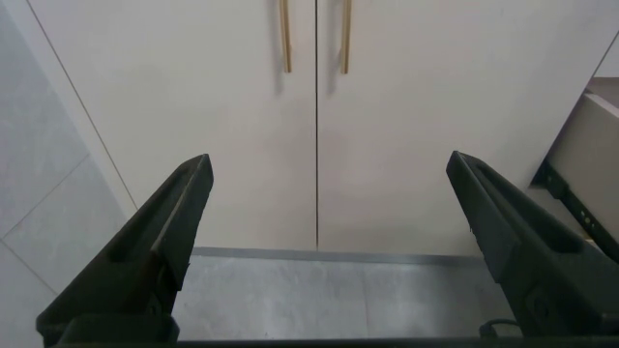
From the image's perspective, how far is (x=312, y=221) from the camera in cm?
73.3

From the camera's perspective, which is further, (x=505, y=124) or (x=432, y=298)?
(x=432, y=298)

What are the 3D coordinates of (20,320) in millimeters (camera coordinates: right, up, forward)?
(-457, -227, 500)

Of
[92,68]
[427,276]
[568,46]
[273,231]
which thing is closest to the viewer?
[568,46]

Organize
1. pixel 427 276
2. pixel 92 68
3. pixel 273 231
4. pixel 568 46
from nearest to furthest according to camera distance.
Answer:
1. pixel 568 46
2. pixel 92 68
3. pixel 273 231
4. pixel 427 276

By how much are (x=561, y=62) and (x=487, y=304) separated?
1.993ft

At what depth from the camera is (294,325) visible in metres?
0.79

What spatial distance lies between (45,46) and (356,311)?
32.59 inches

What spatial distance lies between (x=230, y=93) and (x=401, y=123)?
296 millimetres

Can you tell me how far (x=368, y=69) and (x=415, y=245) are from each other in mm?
463

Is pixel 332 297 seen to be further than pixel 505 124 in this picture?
Yes

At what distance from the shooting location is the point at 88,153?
0.62 m

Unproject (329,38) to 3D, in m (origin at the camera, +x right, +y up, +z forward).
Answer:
(0.030, 0.205, 0.465)

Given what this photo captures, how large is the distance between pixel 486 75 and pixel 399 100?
0.13 m

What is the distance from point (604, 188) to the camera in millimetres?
475

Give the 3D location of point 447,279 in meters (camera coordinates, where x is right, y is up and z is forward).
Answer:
(0.374, -0.275, 0.851)

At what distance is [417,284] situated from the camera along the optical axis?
2.778 ft

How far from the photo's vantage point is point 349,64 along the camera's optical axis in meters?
0.49

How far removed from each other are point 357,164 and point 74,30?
0.51m

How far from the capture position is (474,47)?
461mm

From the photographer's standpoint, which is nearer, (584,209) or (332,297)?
(584,209)

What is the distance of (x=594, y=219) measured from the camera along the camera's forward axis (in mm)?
492

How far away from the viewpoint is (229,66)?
0.50 m
